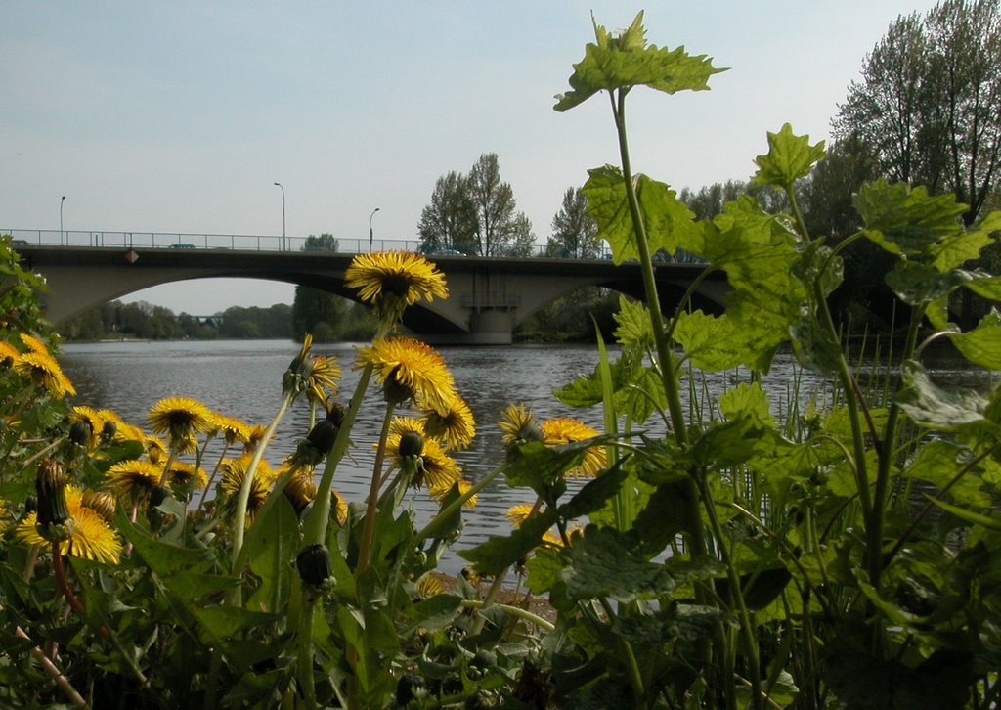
Input: Quick check: width of the green leaf located at <752, 293>?
Output: 0.065 m
Input: Can u tell how long the yellow dandelion flower located at <81, 532> is
Output: 0.044 m
Input: what is distance of the flower stem located at <248, 481> to the camera
Output: 0.603 m
